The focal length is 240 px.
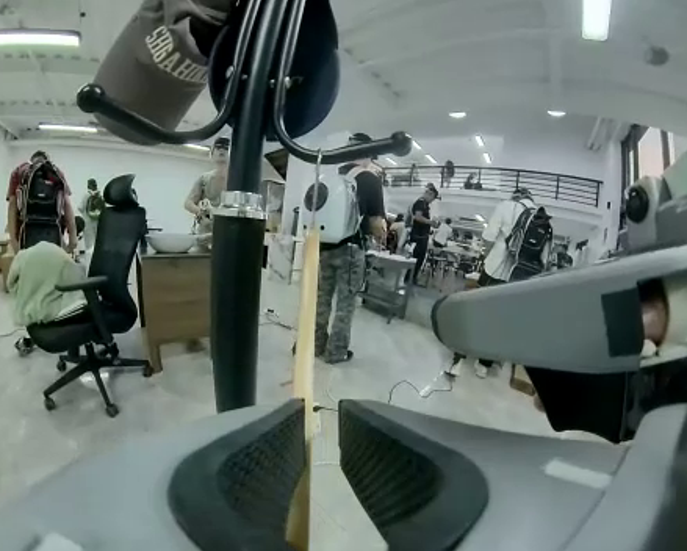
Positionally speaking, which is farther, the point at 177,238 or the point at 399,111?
the point at 399,111

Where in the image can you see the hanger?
(310, 301)

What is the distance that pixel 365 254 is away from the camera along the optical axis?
1.64 meters

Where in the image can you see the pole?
(237, 280)

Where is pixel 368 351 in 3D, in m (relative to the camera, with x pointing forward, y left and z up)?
(2.110, -0.236, -0.698)

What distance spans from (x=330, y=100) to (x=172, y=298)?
4.759 feet

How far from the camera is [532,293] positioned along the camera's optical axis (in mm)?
70

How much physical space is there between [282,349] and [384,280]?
1818 mm

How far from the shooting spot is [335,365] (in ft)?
5.86

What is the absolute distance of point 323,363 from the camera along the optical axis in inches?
69.52

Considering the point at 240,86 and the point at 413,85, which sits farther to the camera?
the point at 413,85

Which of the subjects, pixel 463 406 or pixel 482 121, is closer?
pixel 463 406

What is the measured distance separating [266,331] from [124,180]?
66.42 inches

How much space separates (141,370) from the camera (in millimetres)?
1187

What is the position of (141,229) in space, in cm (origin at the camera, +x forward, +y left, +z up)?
(102.7, 109.4, 26.7)

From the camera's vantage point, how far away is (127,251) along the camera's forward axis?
0.98 m

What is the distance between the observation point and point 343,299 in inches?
64.65

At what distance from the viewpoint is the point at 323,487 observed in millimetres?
765

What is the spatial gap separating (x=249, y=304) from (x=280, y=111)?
0.607 ft
